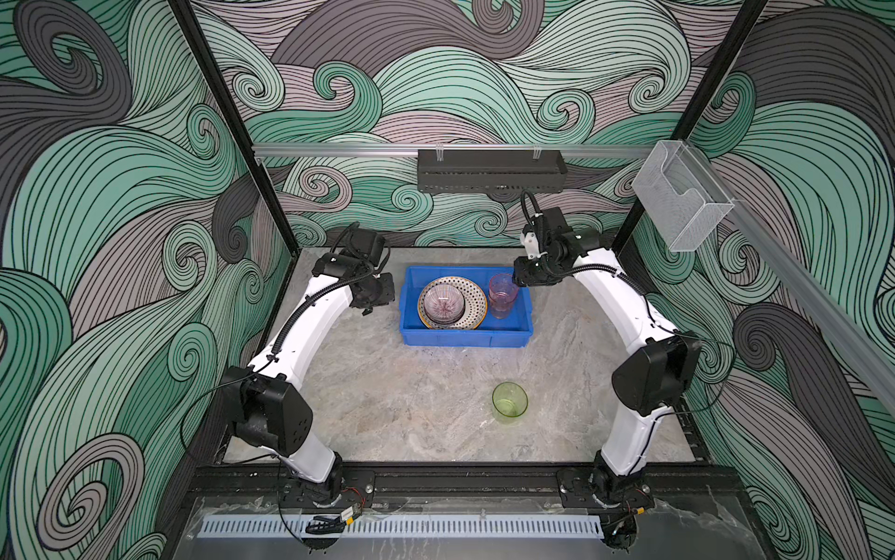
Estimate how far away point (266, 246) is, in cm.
109.5
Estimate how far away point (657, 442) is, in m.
0.81
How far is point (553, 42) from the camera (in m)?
0.78
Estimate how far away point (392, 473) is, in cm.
77.8
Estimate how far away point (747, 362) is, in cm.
75.2
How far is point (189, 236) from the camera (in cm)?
76.4
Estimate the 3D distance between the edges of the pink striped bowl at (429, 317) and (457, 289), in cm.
11.3
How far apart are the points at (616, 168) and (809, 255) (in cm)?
51.8
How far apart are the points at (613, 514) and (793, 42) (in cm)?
101.9
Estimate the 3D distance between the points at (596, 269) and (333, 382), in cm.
71.4
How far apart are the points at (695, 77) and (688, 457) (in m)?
0.92
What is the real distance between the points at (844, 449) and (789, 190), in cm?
46.7
